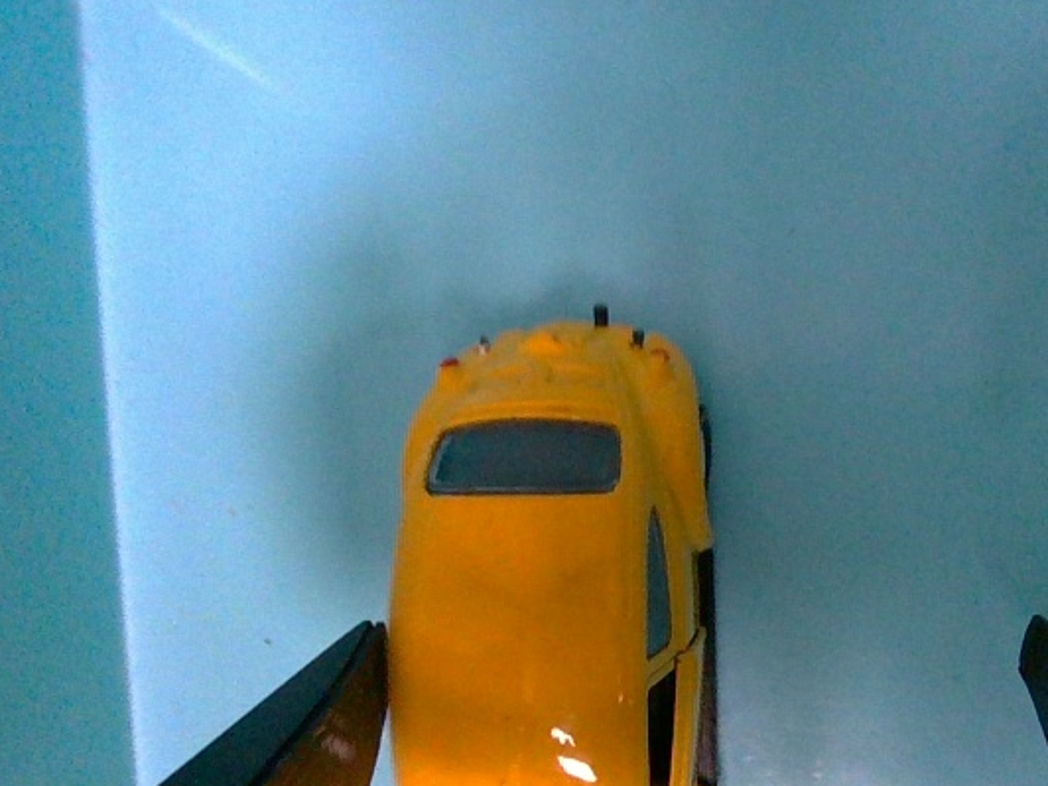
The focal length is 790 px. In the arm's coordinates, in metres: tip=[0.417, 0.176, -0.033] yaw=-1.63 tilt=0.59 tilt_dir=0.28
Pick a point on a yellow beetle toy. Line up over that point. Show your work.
Yellow beetle toy: pixel (538, 649)
Going straight down, the gripper lands at: (694, 627)
Gap right in the picture: about -0.016 m
Gap up in the picture: about 0.000 m
Picture right, in the arm's axes = (cos(yaw), sin(yaw)) = (cos(-1.63), sin(-1.63)) = (-0.059, -0.998)
Picture up, in the arm's axes = (-sin(yaw), cos(yaw)) = (0.998, -0.059)
Move = gap right * picture right + gap up * picture up = -0.016 * (-0.059, -0.998) + 0.000 * (0.998, -0.059) = (0.001, 0.016) m
Goal = tip + move = (0.417, 0.176) + (0.001, 0.016) = (0.418, 0.192) m
Length of the move = sqrt(0.001^2 + 0.016^2) = 0.016 m
Already lined up (within 0.02 m)? 0.016 < 0.02, so yes
